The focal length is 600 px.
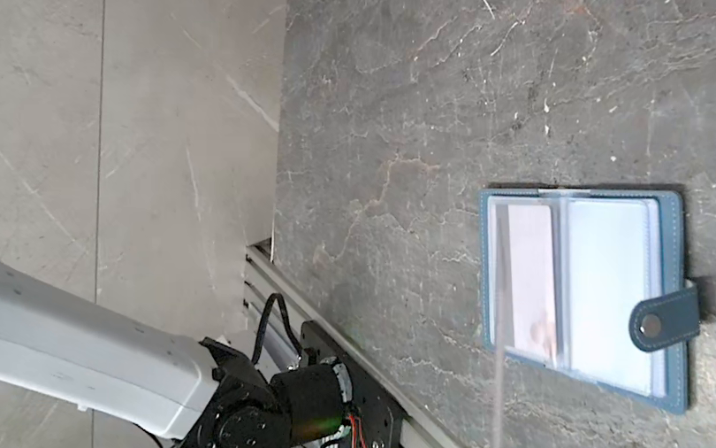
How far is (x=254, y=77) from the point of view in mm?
828

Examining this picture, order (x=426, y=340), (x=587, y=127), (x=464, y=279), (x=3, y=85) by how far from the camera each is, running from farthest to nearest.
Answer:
(x=3, y=85), (x=426, y=340), (x=464, y=279), (x=587, y=127)

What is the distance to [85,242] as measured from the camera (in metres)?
0.801

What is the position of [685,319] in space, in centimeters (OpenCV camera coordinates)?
(14.9, 4.2, 25.0)

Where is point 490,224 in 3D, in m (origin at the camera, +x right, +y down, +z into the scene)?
(0.090, 0.000, 0.392)

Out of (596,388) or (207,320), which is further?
(207,320)

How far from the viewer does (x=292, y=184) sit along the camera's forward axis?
2.402 feet

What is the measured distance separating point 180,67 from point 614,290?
63.4cm

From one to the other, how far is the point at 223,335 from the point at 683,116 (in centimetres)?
74.6

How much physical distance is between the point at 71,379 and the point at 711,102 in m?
0.441

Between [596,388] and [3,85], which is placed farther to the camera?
[3,85]

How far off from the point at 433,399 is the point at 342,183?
223mm

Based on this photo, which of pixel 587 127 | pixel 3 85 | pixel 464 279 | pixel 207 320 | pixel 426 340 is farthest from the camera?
pixel 207 320

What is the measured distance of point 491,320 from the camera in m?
0.404

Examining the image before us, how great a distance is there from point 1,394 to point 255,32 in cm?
48.0

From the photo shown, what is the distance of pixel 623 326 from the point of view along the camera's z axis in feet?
0.982

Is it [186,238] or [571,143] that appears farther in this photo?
[186,238]

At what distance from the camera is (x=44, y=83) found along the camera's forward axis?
736mm

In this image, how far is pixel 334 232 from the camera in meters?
0.637

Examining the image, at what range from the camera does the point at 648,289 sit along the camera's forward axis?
283mm

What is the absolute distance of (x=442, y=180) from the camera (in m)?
0.457

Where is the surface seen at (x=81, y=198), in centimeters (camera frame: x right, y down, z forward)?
(-30.5, -3.4, 78.6)

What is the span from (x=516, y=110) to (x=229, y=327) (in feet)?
2.063
